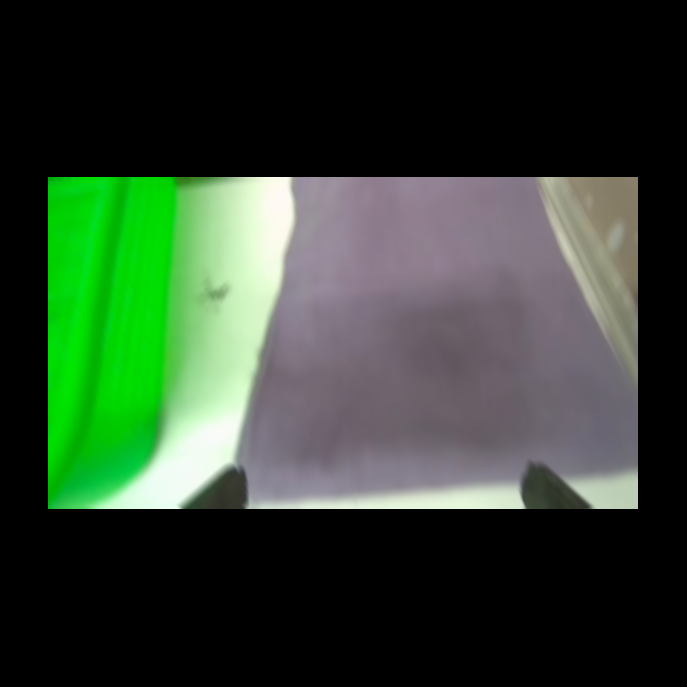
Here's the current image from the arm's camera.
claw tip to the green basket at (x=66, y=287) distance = 35.5cm
